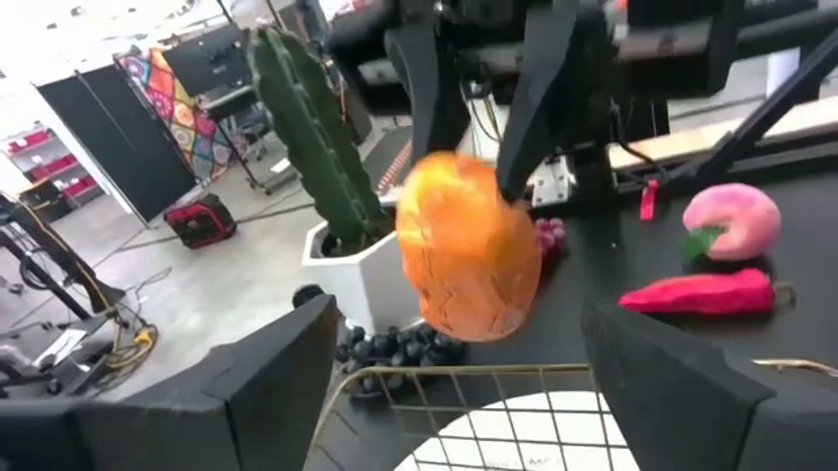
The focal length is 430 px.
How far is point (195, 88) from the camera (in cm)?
391.5
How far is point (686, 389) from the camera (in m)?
0.070
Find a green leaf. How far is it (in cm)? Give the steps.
Position in the image: (702, 237)
Edges: (686, 256), (711, 227)
Size in pixels = √((711 - 686)² + (256 - 227)²) = 38 px
Actual size ≈ 3.8 cm
Distance from the camera = focal length × actual size / size in pixels = 430 × 3.8 / 38 = 43.0 cm
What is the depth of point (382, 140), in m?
4.158
